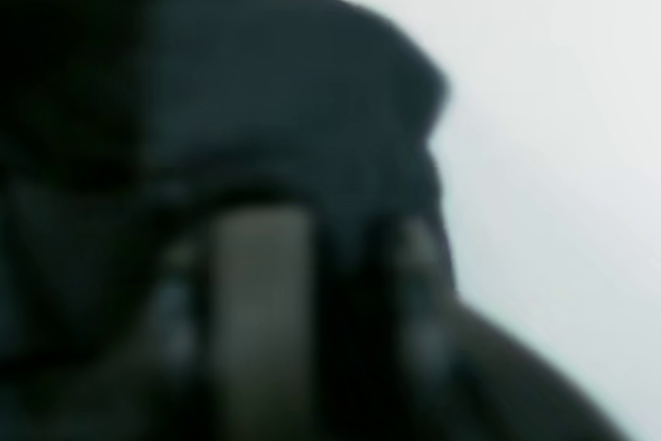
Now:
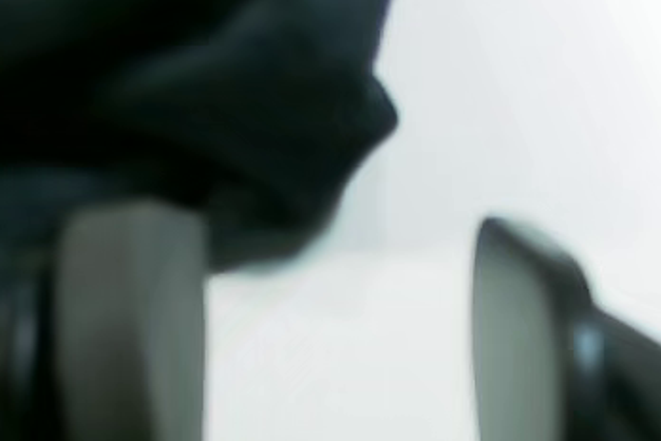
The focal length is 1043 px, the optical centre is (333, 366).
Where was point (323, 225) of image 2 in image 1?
hidden
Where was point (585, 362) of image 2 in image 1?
on the gripper
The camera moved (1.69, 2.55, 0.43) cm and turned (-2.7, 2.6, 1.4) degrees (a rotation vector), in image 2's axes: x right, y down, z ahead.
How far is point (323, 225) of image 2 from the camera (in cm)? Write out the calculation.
Match in image 1: hidden, so can't triangulate
Depth by eye ≈ 16.8 cm
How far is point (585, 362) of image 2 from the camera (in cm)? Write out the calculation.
Match in image 1: it moves with the camera, so can't triangulate
Depth by eye ≈ 8.3 cm
